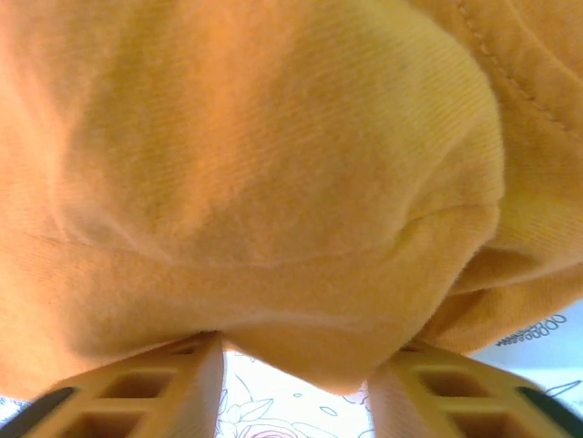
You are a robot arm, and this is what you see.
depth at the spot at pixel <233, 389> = 4.9 in.
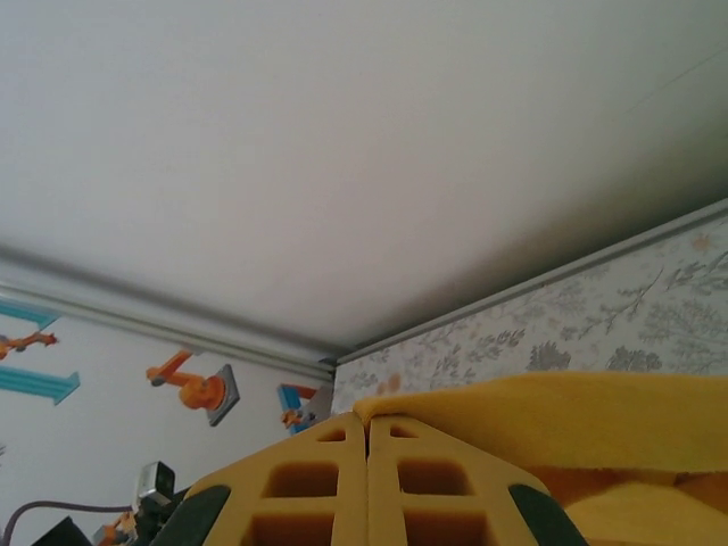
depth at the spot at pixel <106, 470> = 29.8 in.
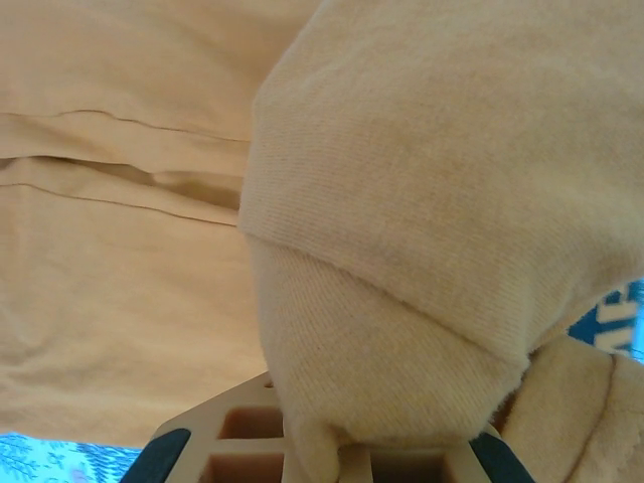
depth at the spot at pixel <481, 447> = 2.3 in.
